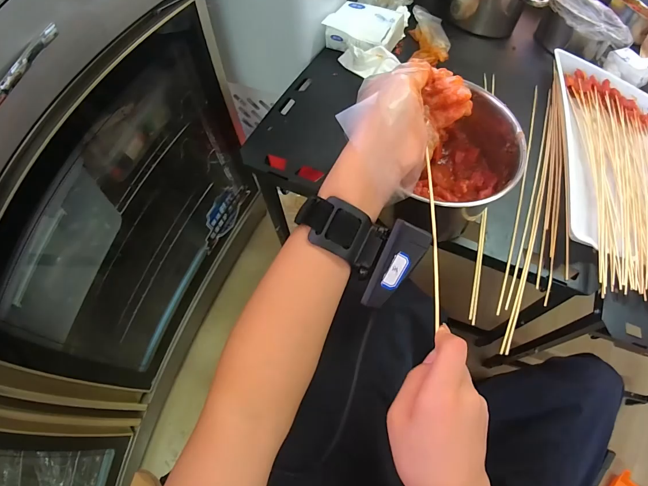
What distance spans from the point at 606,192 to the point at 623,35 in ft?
1.178

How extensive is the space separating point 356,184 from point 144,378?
664mm

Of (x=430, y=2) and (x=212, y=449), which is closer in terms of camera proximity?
(x=212, y=449)

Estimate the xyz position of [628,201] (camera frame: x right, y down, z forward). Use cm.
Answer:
(39.6, -5.5, 33.8)

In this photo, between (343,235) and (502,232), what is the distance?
226mm

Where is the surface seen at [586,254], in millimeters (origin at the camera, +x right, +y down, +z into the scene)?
(314, 15, 344)

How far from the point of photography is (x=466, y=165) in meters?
0.369

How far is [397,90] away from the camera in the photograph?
0.241 m

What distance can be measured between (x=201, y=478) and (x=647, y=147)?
703mm

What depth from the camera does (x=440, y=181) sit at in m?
0.327

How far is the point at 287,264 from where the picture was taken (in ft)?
0.779

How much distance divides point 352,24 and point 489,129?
0.937 feet

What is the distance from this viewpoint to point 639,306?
30.8cm

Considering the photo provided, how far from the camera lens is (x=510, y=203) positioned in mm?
380

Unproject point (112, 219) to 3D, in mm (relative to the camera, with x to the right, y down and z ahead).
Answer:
(-336, -34, 484)

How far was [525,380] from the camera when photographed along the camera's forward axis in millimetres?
343

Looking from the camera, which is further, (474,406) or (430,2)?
(430,2)

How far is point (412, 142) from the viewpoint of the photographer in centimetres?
25.6

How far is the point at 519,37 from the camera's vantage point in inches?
21.36

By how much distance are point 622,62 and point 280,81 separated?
0.671 m
